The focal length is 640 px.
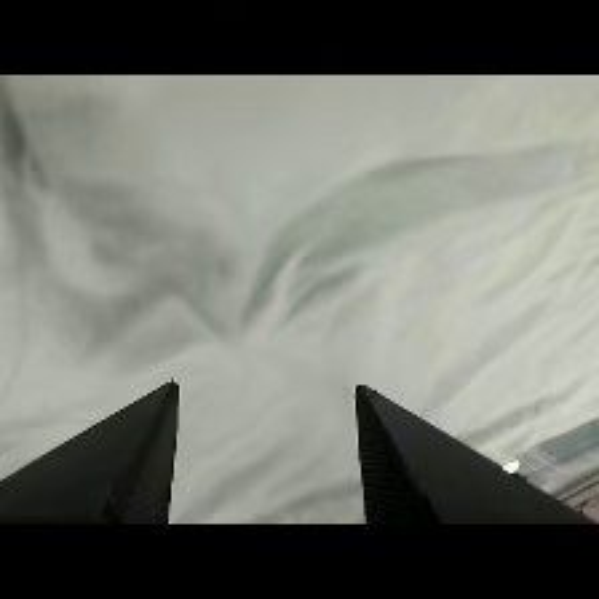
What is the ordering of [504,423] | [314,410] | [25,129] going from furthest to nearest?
[504,423] → [314,410] → [25,129]

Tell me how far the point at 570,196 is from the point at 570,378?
18.4 cm

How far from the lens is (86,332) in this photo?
0.202 meters

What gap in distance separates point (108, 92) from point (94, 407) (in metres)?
0.111

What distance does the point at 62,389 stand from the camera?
0.688ft

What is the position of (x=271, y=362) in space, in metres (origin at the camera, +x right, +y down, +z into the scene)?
(-0.003, 0.021, 0.260)

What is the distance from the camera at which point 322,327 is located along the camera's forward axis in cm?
26.4

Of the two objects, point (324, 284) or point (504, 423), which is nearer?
point (324, 284)

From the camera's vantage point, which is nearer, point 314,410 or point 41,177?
point 41,177

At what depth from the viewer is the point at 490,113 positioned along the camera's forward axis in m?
0.237

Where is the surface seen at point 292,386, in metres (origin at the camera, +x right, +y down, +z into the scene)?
(0.006, 0.033, 0.277)

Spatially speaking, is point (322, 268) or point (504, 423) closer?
point (322, 268)

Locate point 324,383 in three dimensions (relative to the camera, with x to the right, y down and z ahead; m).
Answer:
(0.021, 0.033, 0.289)

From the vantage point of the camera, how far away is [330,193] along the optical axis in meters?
0.220

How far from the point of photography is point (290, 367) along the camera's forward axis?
268 millimetres

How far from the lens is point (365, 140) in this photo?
0.213 m

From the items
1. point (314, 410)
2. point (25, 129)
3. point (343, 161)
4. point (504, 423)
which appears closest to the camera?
point (25, 129)

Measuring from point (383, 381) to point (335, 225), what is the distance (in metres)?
0.110

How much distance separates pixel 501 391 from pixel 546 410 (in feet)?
0.269

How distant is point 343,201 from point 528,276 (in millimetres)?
147

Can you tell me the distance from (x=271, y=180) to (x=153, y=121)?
46 millimetres

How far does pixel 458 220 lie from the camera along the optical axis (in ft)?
0.879

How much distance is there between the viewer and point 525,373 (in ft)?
1.302
